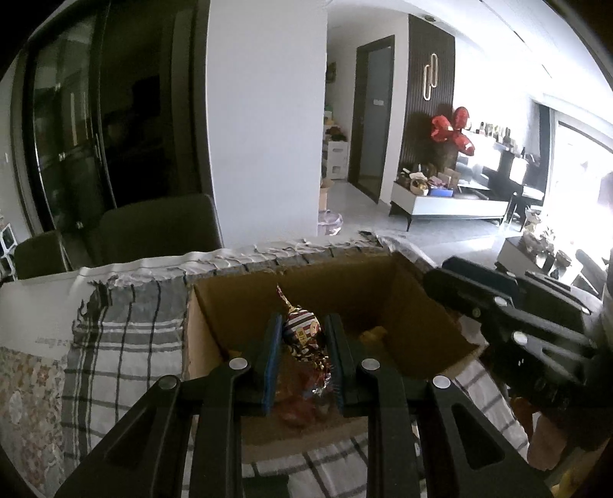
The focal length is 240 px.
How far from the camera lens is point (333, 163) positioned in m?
3.23

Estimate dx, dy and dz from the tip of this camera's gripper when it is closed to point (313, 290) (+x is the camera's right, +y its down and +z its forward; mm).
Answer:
(11, -3, 113)

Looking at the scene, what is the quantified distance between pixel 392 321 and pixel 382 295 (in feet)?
0.14

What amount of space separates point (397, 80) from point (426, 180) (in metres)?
1.11

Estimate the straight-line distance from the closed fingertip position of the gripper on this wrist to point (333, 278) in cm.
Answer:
11.7

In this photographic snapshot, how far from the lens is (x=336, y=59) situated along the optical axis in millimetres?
2745

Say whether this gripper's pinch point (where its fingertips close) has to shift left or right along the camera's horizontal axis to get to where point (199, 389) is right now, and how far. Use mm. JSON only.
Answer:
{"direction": "left", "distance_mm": 37}

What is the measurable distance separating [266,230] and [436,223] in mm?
1987

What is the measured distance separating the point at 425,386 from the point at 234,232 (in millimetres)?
1353

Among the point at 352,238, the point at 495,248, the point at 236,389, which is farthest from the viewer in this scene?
the point at 495,248

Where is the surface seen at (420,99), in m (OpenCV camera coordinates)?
(1.143, -1.589, 1.706)

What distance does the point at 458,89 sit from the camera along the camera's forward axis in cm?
165.7

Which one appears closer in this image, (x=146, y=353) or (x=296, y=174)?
(x=146, y=353)

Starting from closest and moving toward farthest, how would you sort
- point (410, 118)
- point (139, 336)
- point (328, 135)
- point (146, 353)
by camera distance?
point (146, 353)
point (139, 336)
point (410, 118)
point (328, 135)

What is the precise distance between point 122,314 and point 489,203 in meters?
3.38

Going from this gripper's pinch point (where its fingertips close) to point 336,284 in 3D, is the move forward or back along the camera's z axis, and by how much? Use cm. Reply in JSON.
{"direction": "forward", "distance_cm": 11.8}

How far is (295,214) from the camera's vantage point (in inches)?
54.10

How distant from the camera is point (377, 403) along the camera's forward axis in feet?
0.20

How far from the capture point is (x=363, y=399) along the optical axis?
0.07 meters

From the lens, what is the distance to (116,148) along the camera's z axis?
3.096ft

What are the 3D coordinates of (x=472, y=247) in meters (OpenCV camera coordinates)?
(1.759, -0.138, 2.007)

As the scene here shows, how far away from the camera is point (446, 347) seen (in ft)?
0.63

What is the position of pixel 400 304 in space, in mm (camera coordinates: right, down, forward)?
(120, 54, 271)

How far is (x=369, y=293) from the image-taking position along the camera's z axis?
274mm

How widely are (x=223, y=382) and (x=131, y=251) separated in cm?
59.8

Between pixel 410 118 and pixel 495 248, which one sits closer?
pixel 410 118

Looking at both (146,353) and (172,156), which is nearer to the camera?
(146,353)
